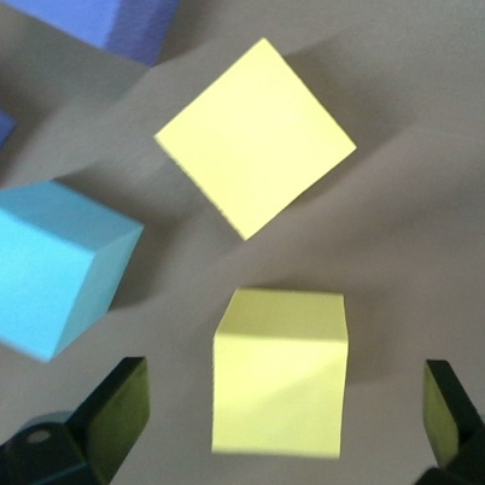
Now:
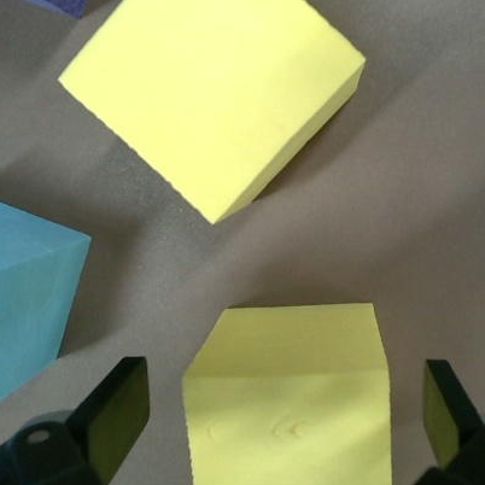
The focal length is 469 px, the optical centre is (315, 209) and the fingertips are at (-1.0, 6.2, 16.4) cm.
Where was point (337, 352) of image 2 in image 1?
[315, 327]
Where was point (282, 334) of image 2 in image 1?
[279, 311]
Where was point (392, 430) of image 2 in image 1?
[346, 387]
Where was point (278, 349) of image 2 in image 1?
[276, 321]
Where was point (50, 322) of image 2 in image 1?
[110, 285]
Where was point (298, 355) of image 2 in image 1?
[289, 327]
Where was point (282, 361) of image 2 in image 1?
[279, 330]
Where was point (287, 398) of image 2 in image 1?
[279, 354]
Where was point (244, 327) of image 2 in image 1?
[252, 302]
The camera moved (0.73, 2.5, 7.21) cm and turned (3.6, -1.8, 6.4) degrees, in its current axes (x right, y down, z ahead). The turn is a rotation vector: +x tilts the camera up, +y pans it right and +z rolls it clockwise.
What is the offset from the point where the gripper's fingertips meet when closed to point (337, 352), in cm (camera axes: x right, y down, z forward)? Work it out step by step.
Same point in image 1: (315, 327)
Lens distortion: small
Corrected for the turn = (315, 327) rotated by (-3.6, 1.8, -6.4) degrees = (345, 357)
Shift in x = 345 - 337 = 8 px, too small to triangulate
Estimated depth ~ 14.8 cm
Right of the camera = (x - centre x) * depth / focal length = (337 - 315) * 14.8 / 469 = 0.7 cm
Down from the camera = (y - centre y) * depth / focal length = (352 - 209) * 14.8 / 469 = 4.5 cm
Offset = (right, down, depth) - fingertips = (0.7, 4.5, 14.8) - (-1.0, 6.2, 16.4) = (1.7, -1.7, -1.6) cm
Between the fingers? maybe
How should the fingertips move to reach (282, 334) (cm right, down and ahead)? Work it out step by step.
Same point in image 1: (279, 311)
Lens distortion: small
Corrected for the turn = (279, 311) rotated by (-3.6, 1.8, -6.4) degrees = (307, 345)
Shift in x = 307 - 282 = 25 px
Pixels from centre = 307 - 315 = -8 px
Depth = (focal length * move right - pixels from centre * move ahead) / shift = (469 * 0.73 - (-8) * 7.21) / 25 = (342.37 - (-57.68)) / 25 = 400.05 / 25 = 16.0 cm
Right of the camera = (x - centre x) * depth / focal length = (282 - 315) * 16.0 / 469 = -1.1 cm
Down from the camera = (y - centre y) * depth / focal length = (334 - 209) * 16.0 / 469 = 4.3 cm
Offset = (right, down, depth) - fingertips = (-1.1, 4.3, 16.0) - (-1.0, 6.2, 16.4) = (-0.1, -1.9, -0.4) cm
Between the fingers? no
